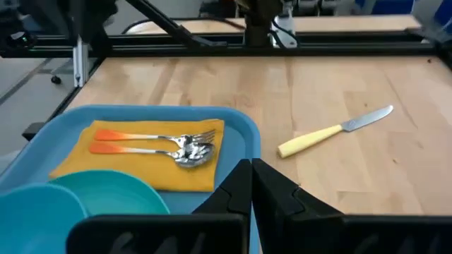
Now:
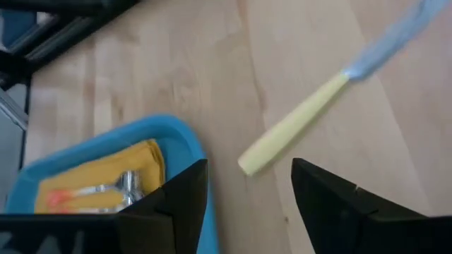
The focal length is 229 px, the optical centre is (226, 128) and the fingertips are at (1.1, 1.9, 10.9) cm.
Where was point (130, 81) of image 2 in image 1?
[202, 90]
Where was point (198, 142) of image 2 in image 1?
[257, 131]
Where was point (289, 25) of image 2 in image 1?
[314, 99]
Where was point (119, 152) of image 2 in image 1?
[188, 120]
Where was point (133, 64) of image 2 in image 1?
[207, 82]
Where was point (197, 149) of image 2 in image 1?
[258, 132]
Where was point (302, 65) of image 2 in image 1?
[319, 117]
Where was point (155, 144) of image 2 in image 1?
[221, 124]
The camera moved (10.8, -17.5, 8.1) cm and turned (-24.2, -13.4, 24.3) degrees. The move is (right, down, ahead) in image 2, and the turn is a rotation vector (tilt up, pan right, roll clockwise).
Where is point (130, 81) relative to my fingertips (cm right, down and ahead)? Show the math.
Same point in image 1: (202, 90)
Lens distortion: small
Without the rotation = (202, 90) rotated by (24.2, 13.4, -24.3) degrees = (217, -16)
Disparity in y = -16 − 81 = -97 px
Pixels from centre = -16 − 128 = -144 px
Depth = (focal length × move down − pixels from centre × move ahead) ÷ disparity = (229 × (-17.5) − (-144) × 8.1) ÷ (-97) = (-4007.5 − (-1166.4)) ÷ (-97) = -2841.1 ÷ (-97) = 29.3 cm
Right of the camera = (x − centre x) × depth ÷ focal length = (130 − 226) × 29.3 ÷ 229 = -12.3 cm
Down from the camera = (y − centre y) × depth ÷ focal length = (81 − 128) × 29.3 ÷ 229 = -6.0 cm
Offset = (right, down, depth) − fingertips = (-12.3, -6.0, 29.3) − (1.1, 1.9, 10.9) = (-13.4, -7.9, 18.4) cm
Between the fingers? no
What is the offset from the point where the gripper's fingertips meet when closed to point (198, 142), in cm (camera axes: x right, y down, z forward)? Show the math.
Same point in image 1: (257, 131)
Lens distortion: small
Without the rotation = (257, 131) rotated by (24.2, 13.4, -24.3) degrees = (295, -1)
Disparity in y = -1 − 142 = -143 px
Pixels from centre = -1 − 128 = -129 px
Depth = (focal length × move down − pixels from centre × move ahead) ÷ disparity = (229 × (-17.5) − (-129) × 8.1) ÷ (-143) = (-4007.5 − (-1044.9)) ÷ (-143) = -2962.6 ÷ (-143) = 20.7 cm
Right of the camera = (x − centre x) × depth ÷ focal length = (198 − 226) × 20.7 ÷ 229 = -2.5 cm
Down from the camera = (y − centre y) × depth ÷ focal length = (142 − 128) × 20.7 ÷ 229 = 1.3 cm
Offset = (right, down, depth) − fingertips = (-2.5, 1.3, 20.7) − (1.1, 1.9, 10.9) = (-3.6, -0.6, 9.8) cm
Between the fingers? no
